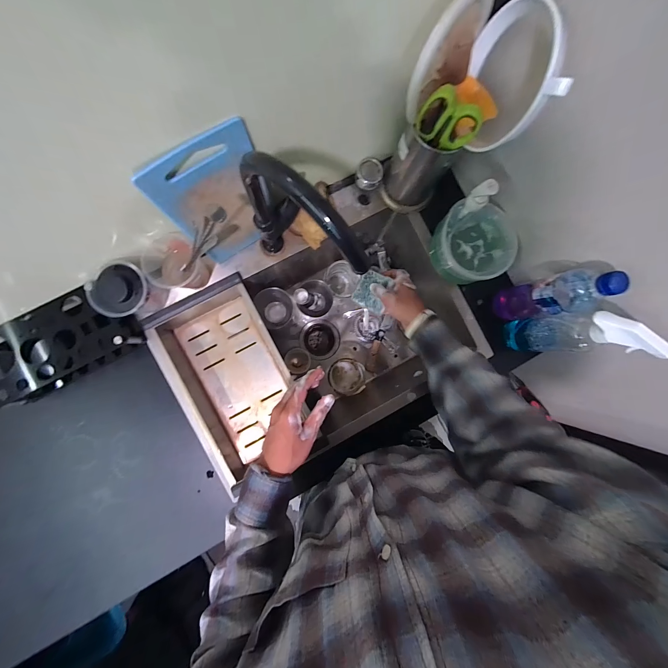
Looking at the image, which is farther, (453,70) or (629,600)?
(453,70)

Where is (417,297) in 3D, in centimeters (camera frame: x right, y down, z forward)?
(15.0, -6.5, 50.8)

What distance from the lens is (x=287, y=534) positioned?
415 mm

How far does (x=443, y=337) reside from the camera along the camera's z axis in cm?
44.5

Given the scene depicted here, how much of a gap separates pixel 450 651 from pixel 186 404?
20.30 inches

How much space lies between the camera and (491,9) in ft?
1.12

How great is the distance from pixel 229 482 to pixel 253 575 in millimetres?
199

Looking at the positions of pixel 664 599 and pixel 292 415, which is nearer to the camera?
pixel 664 599

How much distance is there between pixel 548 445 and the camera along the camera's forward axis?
33.5cm

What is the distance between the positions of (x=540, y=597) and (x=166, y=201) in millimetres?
526

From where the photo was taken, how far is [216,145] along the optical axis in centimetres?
34.6

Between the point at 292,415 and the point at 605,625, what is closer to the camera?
the point at 605,625

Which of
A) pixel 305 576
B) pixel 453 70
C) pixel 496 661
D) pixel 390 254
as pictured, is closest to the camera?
pixel 496 661

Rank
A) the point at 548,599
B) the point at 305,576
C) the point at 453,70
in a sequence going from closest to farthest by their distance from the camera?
the point at 548,599 → the point at 305,576 → the point at 453,70

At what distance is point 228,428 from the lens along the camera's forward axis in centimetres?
59.4

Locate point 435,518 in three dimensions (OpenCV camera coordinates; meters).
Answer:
(0.096, 0.173, 0.266)

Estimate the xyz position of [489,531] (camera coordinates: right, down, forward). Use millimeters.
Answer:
(131, 167, 238)

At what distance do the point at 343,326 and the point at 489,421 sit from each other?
1.517ft

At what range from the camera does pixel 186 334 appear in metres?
0.60

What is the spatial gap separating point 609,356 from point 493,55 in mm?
620

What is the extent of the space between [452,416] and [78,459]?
724mm

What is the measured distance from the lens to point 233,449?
597 millimetres

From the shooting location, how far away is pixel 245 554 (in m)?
0.36
